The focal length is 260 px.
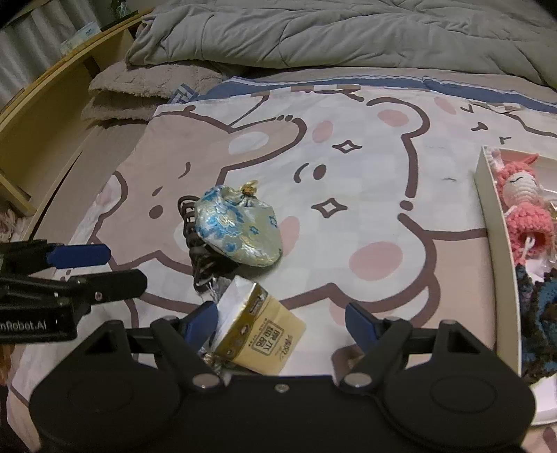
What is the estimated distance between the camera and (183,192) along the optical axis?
0.351 m

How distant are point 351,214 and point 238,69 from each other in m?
0.548

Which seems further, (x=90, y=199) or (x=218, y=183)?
(x=90, y=199)

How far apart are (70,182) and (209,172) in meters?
0.494

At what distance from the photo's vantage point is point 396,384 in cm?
5.1

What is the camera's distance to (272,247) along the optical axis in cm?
23.6

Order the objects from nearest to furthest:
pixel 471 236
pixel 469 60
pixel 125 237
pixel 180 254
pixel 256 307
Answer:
pixel 256 307, pixel 471 236, pixel 180 254, pixel 125 237, pixel 469 60

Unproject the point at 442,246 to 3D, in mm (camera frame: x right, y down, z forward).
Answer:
(147, 4, 210)

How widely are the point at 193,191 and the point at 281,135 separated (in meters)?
0.150

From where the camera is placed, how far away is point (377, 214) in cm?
24.6

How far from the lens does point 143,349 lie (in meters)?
0.080

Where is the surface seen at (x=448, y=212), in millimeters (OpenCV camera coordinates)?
(168, -31, 227)

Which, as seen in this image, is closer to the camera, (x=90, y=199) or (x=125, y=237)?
(x=125, y=237)

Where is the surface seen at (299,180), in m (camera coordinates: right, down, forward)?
(0.017, -0.071, 0.295)

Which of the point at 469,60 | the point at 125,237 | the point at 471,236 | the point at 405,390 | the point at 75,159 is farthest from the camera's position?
the point at 75,159

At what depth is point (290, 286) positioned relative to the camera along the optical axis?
0.755 ft

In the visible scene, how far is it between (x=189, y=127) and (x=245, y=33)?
0.890 ft

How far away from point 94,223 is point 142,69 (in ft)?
1.406

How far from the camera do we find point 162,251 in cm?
29.7

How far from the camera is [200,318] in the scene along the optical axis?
0.112 metres

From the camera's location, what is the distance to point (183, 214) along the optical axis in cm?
25.3

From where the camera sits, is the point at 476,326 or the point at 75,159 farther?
the point at 75,159

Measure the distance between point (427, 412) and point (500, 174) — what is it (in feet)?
0.894
